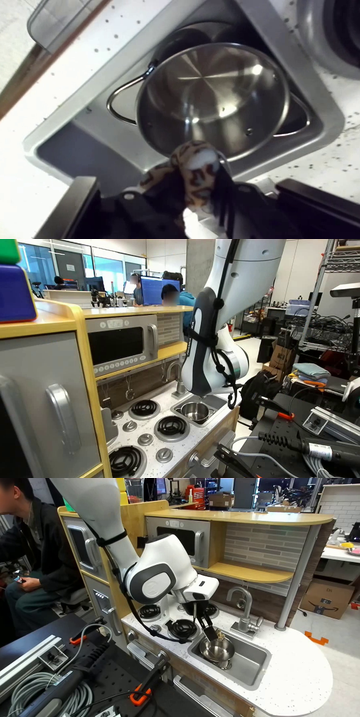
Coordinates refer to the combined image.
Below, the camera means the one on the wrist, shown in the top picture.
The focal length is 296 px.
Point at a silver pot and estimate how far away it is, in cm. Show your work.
Location: (210, 92)
Opposite edges: (112, 92), (288, 106)
Span in the image = sqrt((288 - 112)^2 + (106 - 92)^2) = 177 px
True span ≈ 14.4 cm
Distance = focal length * true span / span in the image = 296 * 14.4 / 177 = 24.1 cm
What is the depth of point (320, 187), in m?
0.304
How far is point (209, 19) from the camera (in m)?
0.201
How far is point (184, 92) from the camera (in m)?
0.255
